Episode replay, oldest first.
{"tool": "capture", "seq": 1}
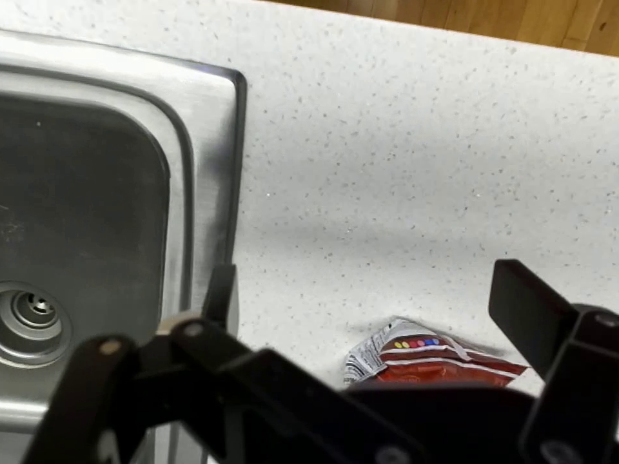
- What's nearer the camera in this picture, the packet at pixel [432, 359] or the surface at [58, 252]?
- The packet at pixel [432, 359]
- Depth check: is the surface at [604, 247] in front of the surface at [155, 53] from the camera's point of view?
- No
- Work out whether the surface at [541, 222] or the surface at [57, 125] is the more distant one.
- The surface at [57, 125]
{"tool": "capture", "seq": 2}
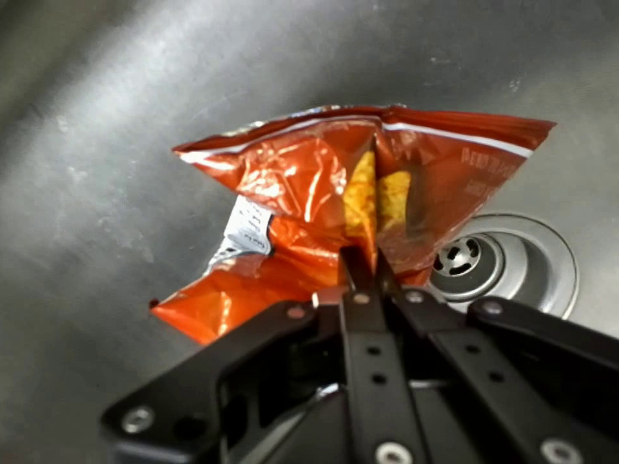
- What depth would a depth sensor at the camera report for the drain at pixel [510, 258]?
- 31.7 cm
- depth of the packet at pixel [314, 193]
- 15.5 cm
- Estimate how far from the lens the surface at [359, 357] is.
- 9.5 cm
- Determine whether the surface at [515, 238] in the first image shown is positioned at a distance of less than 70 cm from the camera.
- Yes
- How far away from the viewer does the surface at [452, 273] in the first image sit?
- 37.8 cm
